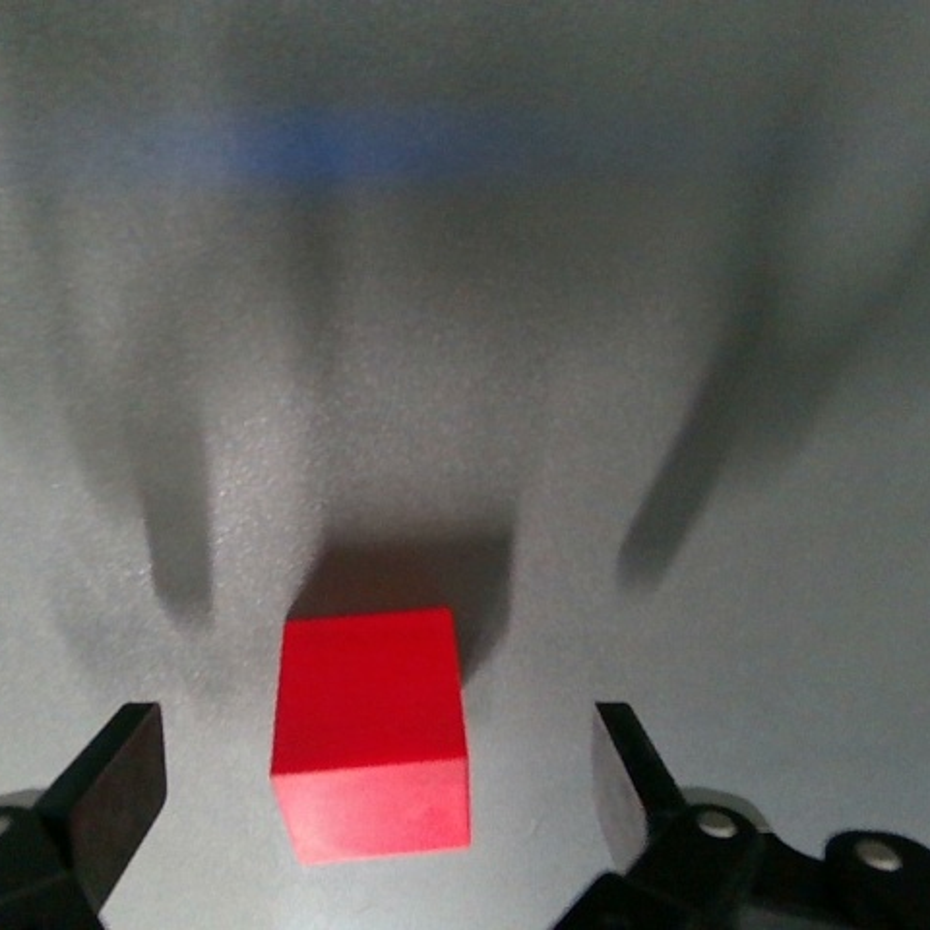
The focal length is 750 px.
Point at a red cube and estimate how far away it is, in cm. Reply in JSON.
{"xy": [371, 735], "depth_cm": 13.5}
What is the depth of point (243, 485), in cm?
13.6
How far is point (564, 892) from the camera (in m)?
0.260
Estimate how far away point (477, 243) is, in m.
0.109
